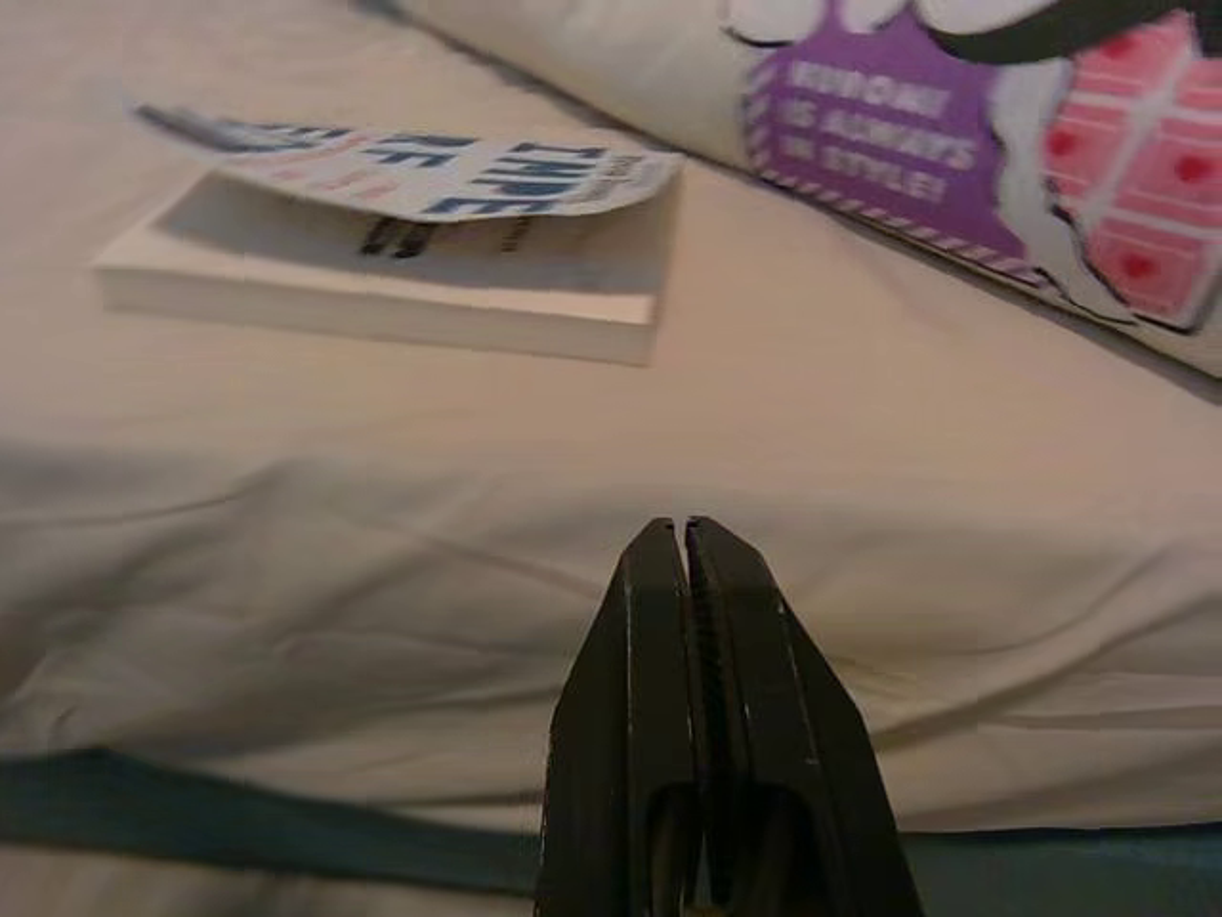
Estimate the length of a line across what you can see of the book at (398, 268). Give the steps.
Actual span ~ 19.2 cm
Opposite edges: (94, 263), (665, 273)
Span in the image = sqrt((665 - 94)**2 + (273 - 263)**2) = 571 px
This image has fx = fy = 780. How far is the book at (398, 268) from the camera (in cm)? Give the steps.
Depth = focal length * actual span / span in the image = 780 * 19.2 / 571 = 26.2 cm
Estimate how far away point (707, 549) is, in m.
0.094
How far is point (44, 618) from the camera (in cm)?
26.1
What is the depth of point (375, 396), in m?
0.230
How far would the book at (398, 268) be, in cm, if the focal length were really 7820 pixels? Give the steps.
Depth = focal length * actual span / span in the image = 7820 * 19.2 / 571 = 262.9 cm
